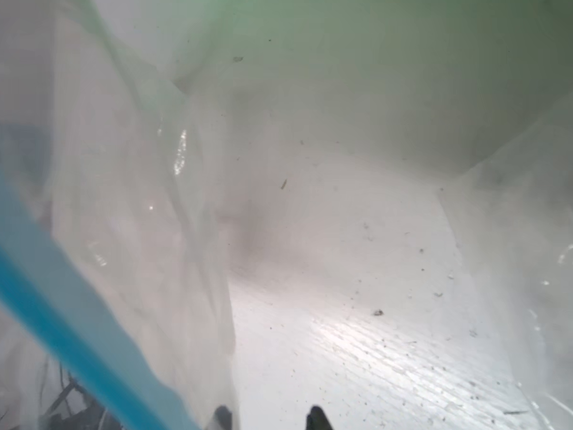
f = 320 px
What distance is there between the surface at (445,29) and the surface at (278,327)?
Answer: 21.3cm
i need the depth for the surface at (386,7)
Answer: 20.6cm
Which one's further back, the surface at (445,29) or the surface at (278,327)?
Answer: The surface at (278,327)
